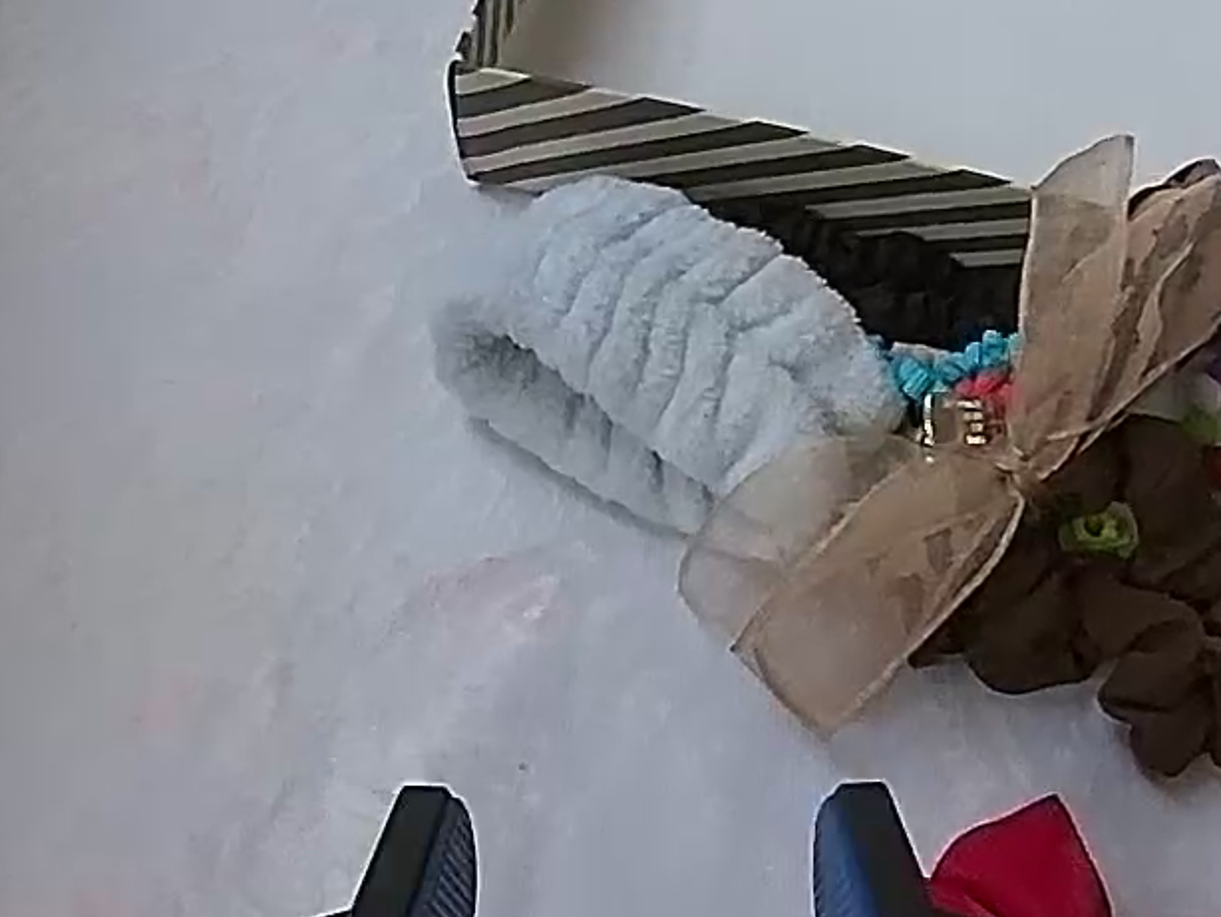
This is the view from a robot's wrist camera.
1. To set a block down between the dark scrunchie at pixel (1126, 575) and the pale blue fluffy scrunchie at pixel (641, 343) in the image, which side of the dark scrunchie at pixel (1126, 575) should it go on, left or right?
left
2. Copying the photo's arrangement of the dark scrunchie at pixel (1126, 575) and the pale blue fluffy scrunchie at pixel (641, 343) onto a shelf, which side would the pale blue fluffy scrunchie at pixel (641, 343) occupy, left or right?
left
3. Treated as a south-up map, would the pale blue fluffy scrunchie at pixel (641, 343) lie to the south of the dark scrunchie at pixel (1126, 575)?
yes
